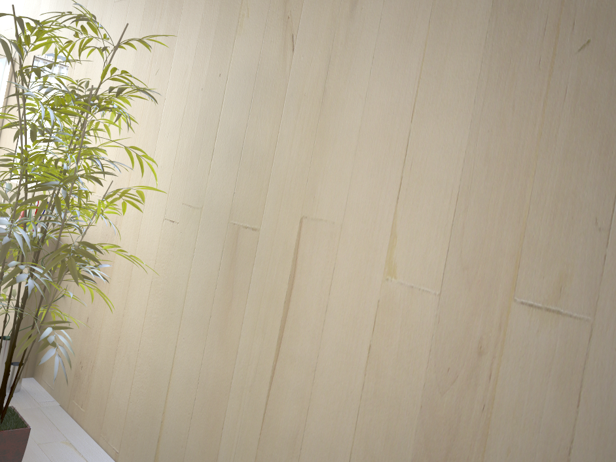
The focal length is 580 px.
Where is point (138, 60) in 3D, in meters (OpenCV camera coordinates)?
(-0.82, -0.83, 2.76)

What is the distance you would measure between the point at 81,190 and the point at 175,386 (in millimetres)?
818

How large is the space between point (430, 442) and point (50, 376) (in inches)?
90.1

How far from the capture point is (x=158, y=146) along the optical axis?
2539 mm

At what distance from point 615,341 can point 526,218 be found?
312 mm

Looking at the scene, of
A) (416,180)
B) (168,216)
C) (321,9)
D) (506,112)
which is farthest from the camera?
(168,216)

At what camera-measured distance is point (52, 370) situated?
3043mm

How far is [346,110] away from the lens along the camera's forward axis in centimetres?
176

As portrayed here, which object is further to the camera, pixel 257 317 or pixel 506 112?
pixel 257 317

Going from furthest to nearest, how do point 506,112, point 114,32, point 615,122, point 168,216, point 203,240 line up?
point 114,32
point 168,216
point 203,240
point 506,112
point 615,122

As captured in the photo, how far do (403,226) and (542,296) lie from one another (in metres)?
0.41

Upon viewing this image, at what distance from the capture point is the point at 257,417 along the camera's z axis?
1910mm

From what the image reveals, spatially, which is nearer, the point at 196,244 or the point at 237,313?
the point at 237,313

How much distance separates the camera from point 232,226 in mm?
2105

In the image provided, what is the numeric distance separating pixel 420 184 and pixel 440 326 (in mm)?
371

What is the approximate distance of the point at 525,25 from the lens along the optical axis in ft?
4.50

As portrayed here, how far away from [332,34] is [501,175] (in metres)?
0.77

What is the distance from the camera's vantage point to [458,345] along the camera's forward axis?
143 centimetres

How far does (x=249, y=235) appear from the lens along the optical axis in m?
2.03

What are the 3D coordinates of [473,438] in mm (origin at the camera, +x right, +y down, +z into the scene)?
(383, 479, 1382)

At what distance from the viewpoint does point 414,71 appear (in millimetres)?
1592

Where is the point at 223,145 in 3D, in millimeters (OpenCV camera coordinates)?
(-323, -326, 2193)
